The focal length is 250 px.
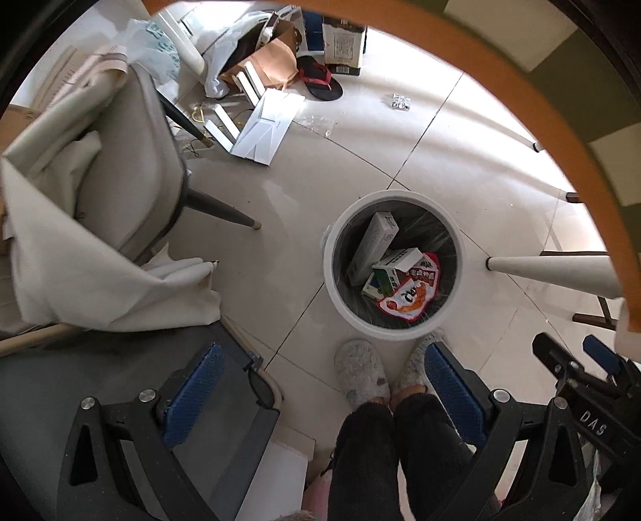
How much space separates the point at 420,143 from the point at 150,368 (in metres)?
0.85

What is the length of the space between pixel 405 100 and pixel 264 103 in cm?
42.6

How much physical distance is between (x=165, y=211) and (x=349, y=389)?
55.0 cm

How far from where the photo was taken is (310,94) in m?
0.62

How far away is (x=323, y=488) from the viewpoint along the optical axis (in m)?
0.52

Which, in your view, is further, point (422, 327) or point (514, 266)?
point (514, 266)

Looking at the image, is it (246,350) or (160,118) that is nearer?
(160,118)

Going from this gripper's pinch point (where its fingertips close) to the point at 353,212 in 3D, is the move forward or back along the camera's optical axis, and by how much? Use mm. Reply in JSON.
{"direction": "forward", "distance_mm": 246}

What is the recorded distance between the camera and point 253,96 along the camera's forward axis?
22.37 inches

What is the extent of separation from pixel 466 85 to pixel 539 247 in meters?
0.63

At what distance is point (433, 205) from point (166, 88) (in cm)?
77.9

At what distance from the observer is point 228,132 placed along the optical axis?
570 mm

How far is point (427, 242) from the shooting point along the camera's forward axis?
44.7 cm

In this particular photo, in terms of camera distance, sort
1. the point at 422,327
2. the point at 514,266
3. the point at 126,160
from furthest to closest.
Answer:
the point at 514,266 > the point at 422,327 > the point at 126,160

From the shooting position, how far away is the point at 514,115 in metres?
0.61

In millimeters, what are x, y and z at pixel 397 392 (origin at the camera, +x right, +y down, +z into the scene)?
(188, 313, 586)

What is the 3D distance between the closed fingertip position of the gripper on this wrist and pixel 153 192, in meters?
0.26

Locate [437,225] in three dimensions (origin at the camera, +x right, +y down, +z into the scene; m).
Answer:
(0.193, -0.084, 0.399)

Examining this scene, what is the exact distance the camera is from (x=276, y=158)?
24.68 inches

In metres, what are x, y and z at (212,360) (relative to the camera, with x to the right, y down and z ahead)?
(-0.050, 0.038, 0.096)

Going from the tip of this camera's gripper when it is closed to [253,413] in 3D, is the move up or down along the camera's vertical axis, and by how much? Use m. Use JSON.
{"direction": "down", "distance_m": 0.291}

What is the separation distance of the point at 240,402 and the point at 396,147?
0.77 meters

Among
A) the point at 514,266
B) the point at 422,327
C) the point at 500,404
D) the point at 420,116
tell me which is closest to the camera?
the point at 500,404

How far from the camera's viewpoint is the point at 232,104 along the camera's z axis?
620mm

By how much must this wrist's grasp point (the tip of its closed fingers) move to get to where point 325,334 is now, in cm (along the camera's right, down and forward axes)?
(-0.1, 12.3, 50.9)

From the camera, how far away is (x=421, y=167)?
62.1 cm

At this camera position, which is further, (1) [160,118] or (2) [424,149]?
(2) [424,149]
